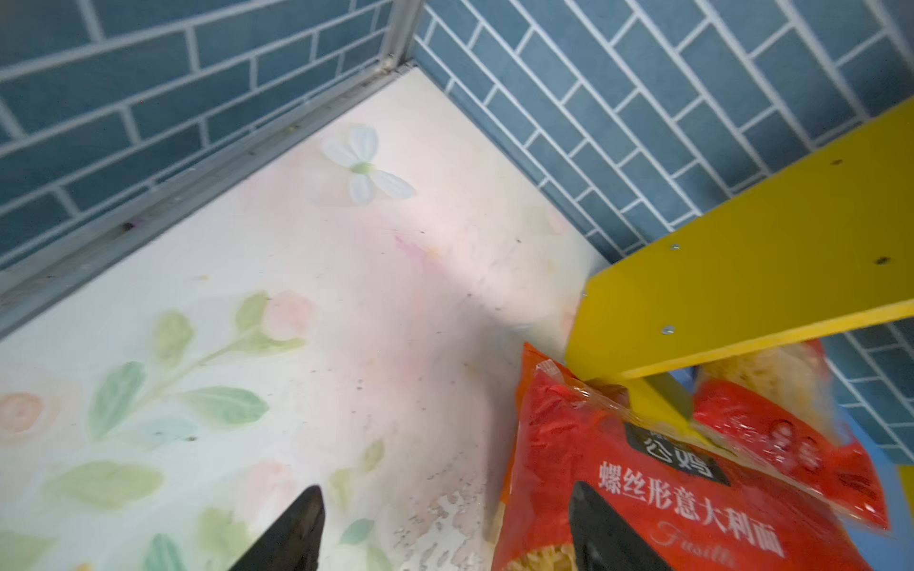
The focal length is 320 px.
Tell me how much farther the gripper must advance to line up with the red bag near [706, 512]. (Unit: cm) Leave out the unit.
2.5
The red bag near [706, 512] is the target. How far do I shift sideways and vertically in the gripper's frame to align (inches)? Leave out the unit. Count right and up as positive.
[4.5, -1.9]
